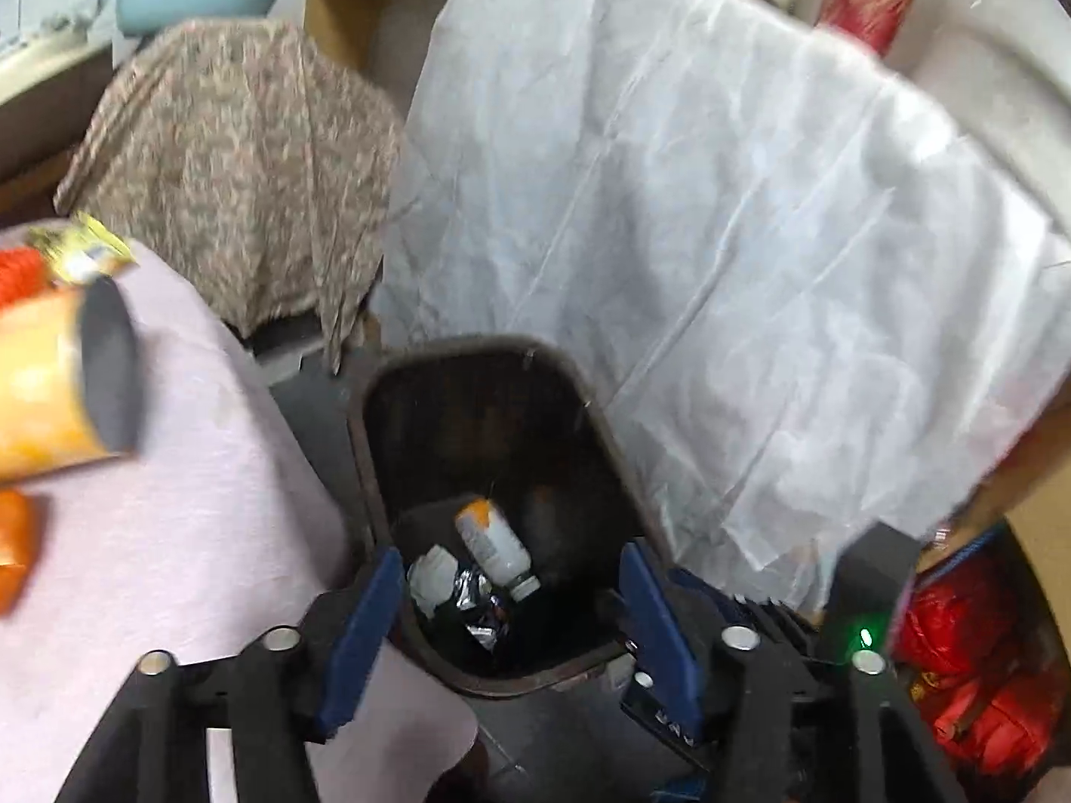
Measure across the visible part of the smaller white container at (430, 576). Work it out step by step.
True size ≈ 6.6 cm
Edge pixels: (414, 561), (451, 598)
Apparent size = √((451 - 414)² + (598 - 561)²) = 52 px
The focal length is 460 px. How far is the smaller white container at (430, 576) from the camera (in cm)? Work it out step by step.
Distance from the camera = focal length × true size / apparent size = 460 × 6.6 / 52 = 58.4 cm
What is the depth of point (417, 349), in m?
0.411
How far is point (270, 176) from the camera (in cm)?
56.9
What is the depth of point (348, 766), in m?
0.099
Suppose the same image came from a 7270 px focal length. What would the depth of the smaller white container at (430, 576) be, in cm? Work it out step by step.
Distance from the camera = focal length × true size / apparent size = 7270 × 6.6 / 52 = 922.7 cm
